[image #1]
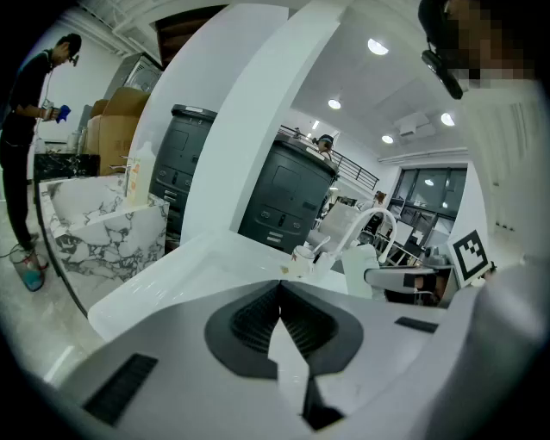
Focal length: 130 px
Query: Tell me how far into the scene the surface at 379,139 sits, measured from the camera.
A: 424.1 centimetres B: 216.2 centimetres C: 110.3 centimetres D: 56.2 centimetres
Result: A
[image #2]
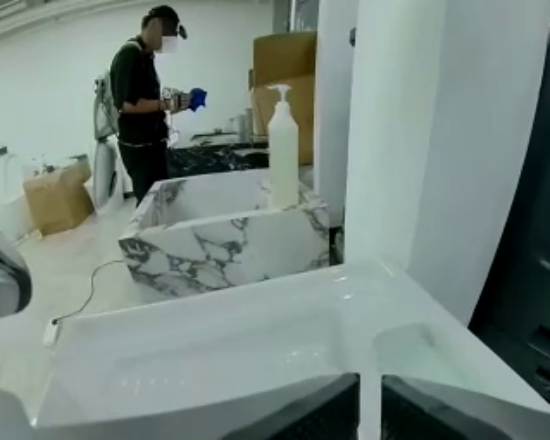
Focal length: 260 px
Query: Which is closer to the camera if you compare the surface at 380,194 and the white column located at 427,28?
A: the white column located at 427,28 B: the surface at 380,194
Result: A
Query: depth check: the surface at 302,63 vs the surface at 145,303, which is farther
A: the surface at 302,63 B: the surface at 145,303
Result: A
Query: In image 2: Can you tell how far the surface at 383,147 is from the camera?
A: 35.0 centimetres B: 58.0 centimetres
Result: A
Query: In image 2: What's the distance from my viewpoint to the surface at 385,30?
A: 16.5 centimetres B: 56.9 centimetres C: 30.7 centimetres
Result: C
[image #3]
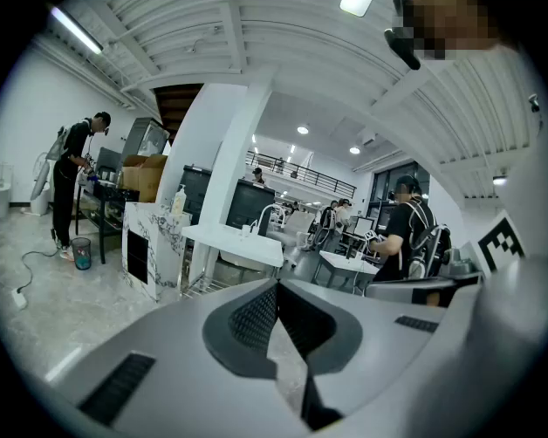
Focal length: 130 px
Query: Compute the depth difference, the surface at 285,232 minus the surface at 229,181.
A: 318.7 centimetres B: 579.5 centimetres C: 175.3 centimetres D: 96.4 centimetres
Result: D
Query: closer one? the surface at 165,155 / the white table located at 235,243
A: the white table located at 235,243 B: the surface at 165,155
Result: A
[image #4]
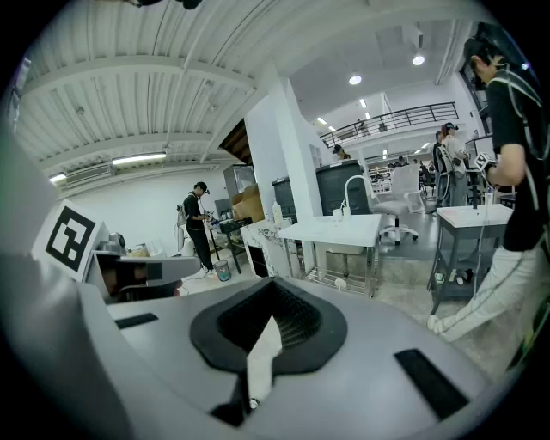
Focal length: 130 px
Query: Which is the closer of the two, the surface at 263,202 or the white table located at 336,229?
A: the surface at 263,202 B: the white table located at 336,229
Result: B
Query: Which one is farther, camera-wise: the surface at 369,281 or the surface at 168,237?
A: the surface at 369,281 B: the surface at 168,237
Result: B
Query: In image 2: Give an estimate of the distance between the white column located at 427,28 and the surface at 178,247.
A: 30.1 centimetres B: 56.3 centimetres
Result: B
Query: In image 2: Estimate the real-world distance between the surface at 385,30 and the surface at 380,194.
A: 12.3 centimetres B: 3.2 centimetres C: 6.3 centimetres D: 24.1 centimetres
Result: D
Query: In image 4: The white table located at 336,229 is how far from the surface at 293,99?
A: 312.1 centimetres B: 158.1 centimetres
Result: B
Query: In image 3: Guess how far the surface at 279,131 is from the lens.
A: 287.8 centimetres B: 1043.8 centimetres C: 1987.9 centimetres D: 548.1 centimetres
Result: D
